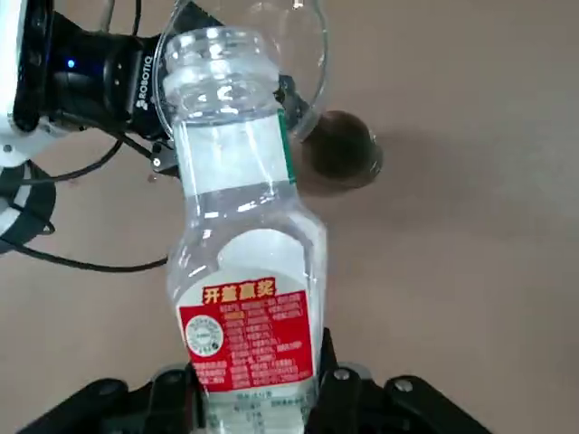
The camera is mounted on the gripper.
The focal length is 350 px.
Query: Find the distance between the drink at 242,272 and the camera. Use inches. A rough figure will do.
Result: The drink at 242,272 lies at roughly 4 inches from the camera.
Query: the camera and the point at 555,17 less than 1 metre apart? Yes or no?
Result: Yes
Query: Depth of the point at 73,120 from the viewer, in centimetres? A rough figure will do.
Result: The point at 73,120 lies at roughly 27 centimetres from the camera.
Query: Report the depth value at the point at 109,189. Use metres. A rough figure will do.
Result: In camera coordinates, the point at 109,189 has a depth of 0.73 metres.
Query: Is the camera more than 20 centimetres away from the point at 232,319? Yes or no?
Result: No
